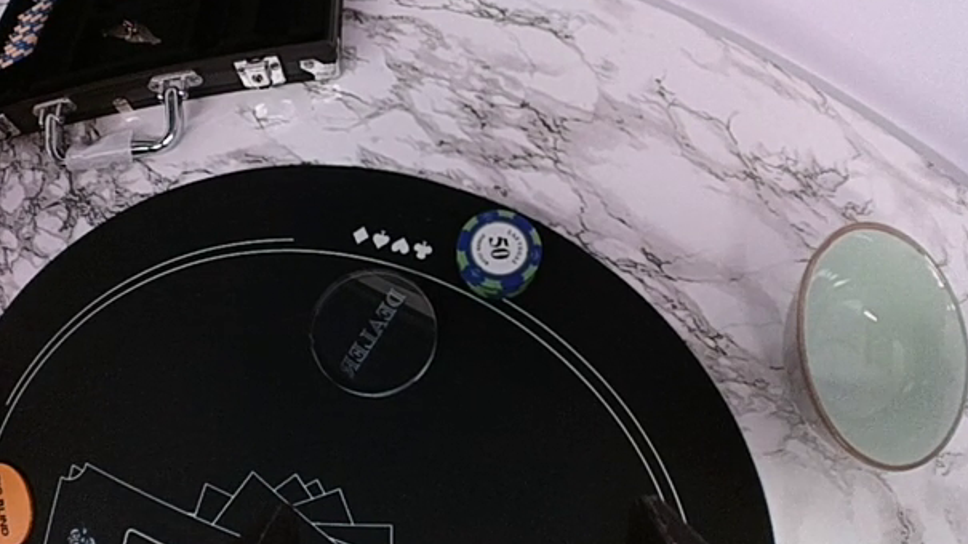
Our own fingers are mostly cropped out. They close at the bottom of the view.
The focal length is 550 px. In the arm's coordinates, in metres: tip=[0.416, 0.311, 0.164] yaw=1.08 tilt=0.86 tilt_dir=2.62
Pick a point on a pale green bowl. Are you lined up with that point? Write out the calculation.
Pale green bowl: pixel (877, 352)
Going straight down, the gripper lands at: (455, 503)
Gap right in the picture ≈ 0.226 m
Gap up in the picture ≈ 0.052 m
Picture right, in the arm's axes = (cos(yaw), sin(yaw)) = (cos(1.08), sin(1.08)) = (0.471, 0.882)
Picture up, in the arm's axes = (-sin(yaw), cos(yaw)) = (-0.882, 0.471)
Move = gap right × picture right + gap up × picture up = 0.226 × (0.471, 0.882) + 0.052 × (-0.882, 0.471) = (0.061, 0.224) m
Goal = tip + move = (0.416, 0.311) + (0.061, 0.224) = (0.477, 0.535) m
Distance to move = √(0.061² + 0.224²) = 0.232 m
Lined up (within 0.02 m)? 0.232 ≥ 0.02, so no
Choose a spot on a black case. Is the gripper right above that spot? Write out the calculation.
Black case: pixel (269, 32)
Going straight down, the gripper lands at: (455, 503)
Gap right in the picture ≈ -0.111 m
Gap up in the picture ≈ 0.257 m
Picture right, in the arm's axes = (cos(yaw), sin(yaw)) = (cos(1.08), sin(1.08)) = (0.471, 0.882)
Picture up, in the arm's axes = (-sin(yaw), cos(yaw)) = (-0.882, 0.471)
Move = gap right × picture right + gap up × picture up = -0.111 × (0.471, 0.882) + 0.257 × (-0.882, 0.471) = (-0.279, 0.023) m
Goal = tip + move = (0.416, 0.311) + (-0.279, 0.023) = (0.137, 0.334) m
Distance to move = √((-0.279)² + 0.023²) = 0.280 m
Lined up (within 0.02 m)? 0.280 ≥ 0.02, so no
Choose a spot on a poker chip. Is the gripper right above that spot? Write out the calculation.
Poker chip: pixel (500, 242)
Going straight down, the gripper lands at: (455, 503)
Gap right in the picture ≈ 0.022 m
Gap up in the picture ≈ 0.118 m
Picture right, in the arm's axes = (cos(yaw), sin(yaw)) = (cos(1.08), sin(1.08)) = (0.471, 0.882)
Picture up, in the arm's axes = (-sin(yaw), cos(yaw)) = (-0.882, 0.471)
Move = gap right × picture right + gap up × picture up = 0.022 × (0.471, 0.882) + 0.118 × (-0.882, 0.471) = (-0.094, 0.075) m
Goal = tip + move = (0.416, 0.311) + (-0.094, 0.075) = (0.322, 0.386) m
Distance to move = √((-0.094)² + 0.075²) = 0.120 m
Lined up (within 0.02 m)? 0.120 ≥ 0.02, so no
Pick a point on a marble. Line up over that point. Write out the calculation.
Marble: pixel (508, 77)
Going straight down, the gripper lands at: (455, 503)
Gap right in the picture ≈ 0.034 m
Gap up in the picture ≈ 0.237 m
Picture right, in the arm's axes = (cos(yaw), sin(yaw)) = (cos(1.08), sin(1.08)) = (0.471, 0.882)
Picture up, in the arm's axes = (-sin(yaw), cos(yaw)) = (-0.882, 0.471)
Move = gap right × picture right + gap up × picture up = 0.034 × (0.471, 0.882) + 0.237 × (-0.882, 0.471) = (-0.193, 0.142) m
Goal = tip + move = (0.416, 0.311) + (-0.193, 0.142) = (0.223, 0.453) m
Distance to move = √((-0.193)² + 0.142²) = 0.240 m
Lined up already (within 0.02 m)? 0.240 ≥ 0.02, so no
